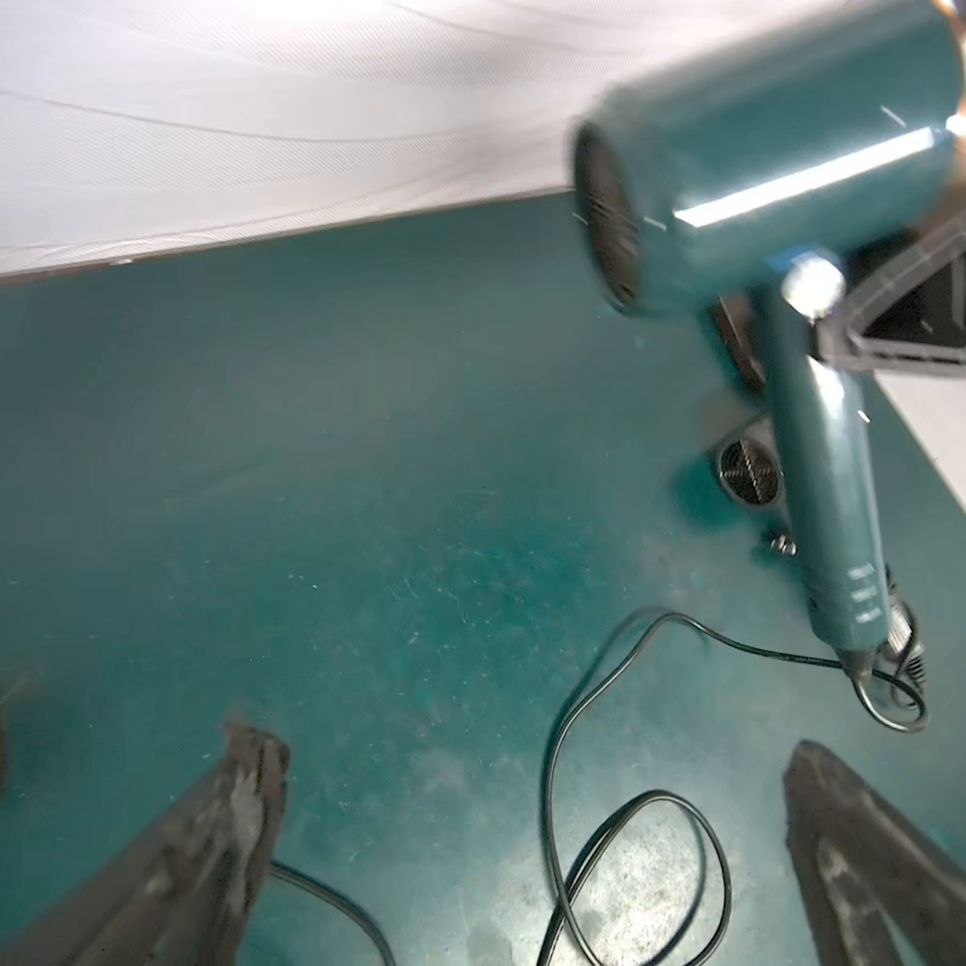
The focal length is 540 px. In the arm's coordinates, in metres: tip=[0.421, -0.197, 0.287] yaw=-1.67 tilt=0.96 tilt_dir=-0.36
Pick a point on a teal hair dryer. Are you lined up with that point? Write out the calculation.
Teal hair dryer: at (762, 158)
Where the gripper would land if it went straight down: (375, 752)
Gap right in the image ≈ 0.064 m
Gap up in the image ≈ 0.148 m
Image right, in the arm's axes = (cos(yaw), sin(yaw)) = (cos(-1.67), sin(-1.67)) = (-0.099, -0.995)
Image up, in the arm's axes = (-sin(yaw), cos(yaw)) = (0.995, -0.099)
Move = gap right × image right + gap up × image up = 0.064 × (-0.099, -0.995) + 0.148 × (0.995, -0.099) = (0.141, -0.078) m
New position = tip + move = (0.421, -0.197) + (0.141, -0.078) = (0.562, -0.275) m
Distance to move = √(0.141² + (-0.078)²) = 0.161 m
Lined up (within 0.02 m)? 0.161 ≥ 0.02, so no
